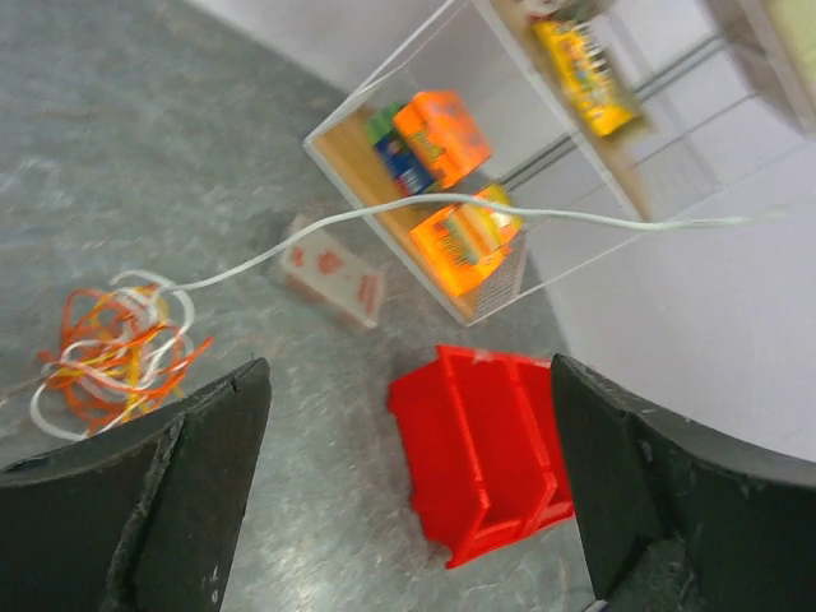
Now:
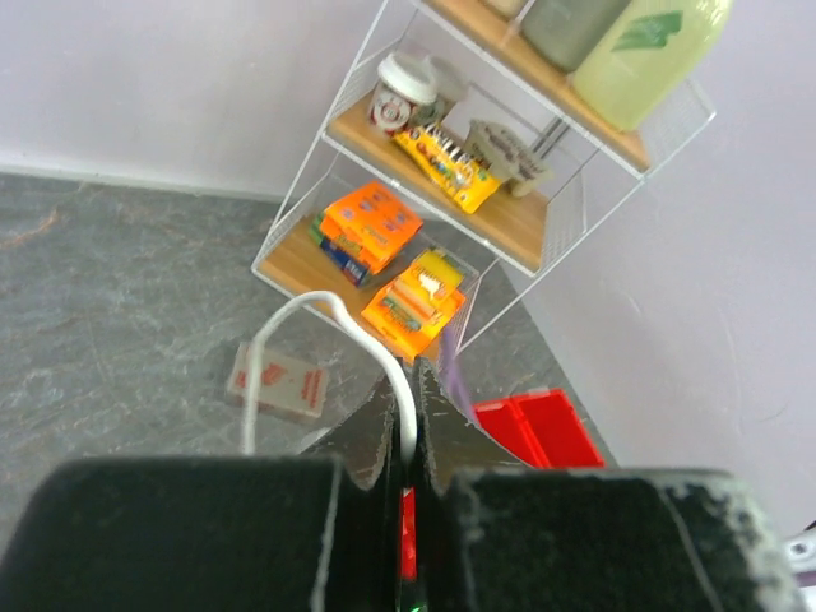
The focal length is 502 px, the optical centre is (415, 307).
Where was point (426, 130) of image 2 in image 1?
[574, 28]
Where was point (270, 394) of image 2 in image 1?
[325, 285]
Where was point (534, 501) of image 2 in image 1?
on the gripper
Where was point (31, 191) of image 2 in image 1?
out of view
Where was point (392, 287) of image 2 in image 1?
[455, 210]
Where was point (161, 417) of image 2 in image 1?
[194, 273]
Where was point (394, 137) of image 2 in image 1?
[537, 24]
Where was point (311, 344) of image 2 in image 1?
[359, 248]
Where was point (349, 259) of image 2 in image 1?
[413, 166]
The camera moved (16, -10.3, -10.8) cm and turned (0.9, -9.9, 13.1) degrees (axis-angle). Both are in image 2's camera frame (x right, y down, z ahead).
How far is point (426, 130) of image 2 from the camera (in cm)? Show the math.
Same point in image 1: (574, 28)
Lens distortion: small
Corrected for the turn = (574, 28) rotated by (-0.9, 9.9, -13.1) degrees = (600, -19)
Disparity in x = 600 − 426 = 174 px
Pixels from centre = 600 − 415 = 185 px
Depth = (focal length × move right − pixels from centre × move ahead) / disparity = (502 × 16 − 185 × (-10.8)) / 174 = (8032 − (-1998)) / 174 = 10030 / 174 = 57.6 cm
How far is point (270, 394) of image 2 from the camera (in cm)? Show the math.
Same point in image 1: (325, 285)
Lens distortion: small
Corrected for the turn = (325, 285) rotated by (-0.9, 9.9, -13.1) degrees = (410, 304)
Disparity in x = 410 − 270 = 140 px
Pixels from centre = 410 − 415 = -5 px
Depth = (focal length × move right − pixels from centre × move ahead) / disparity = (502 × 16 − (-5) × (-10.8)) / 140 = (8032 − 54) / 140 = 7978 / 140 = 57.0 cm
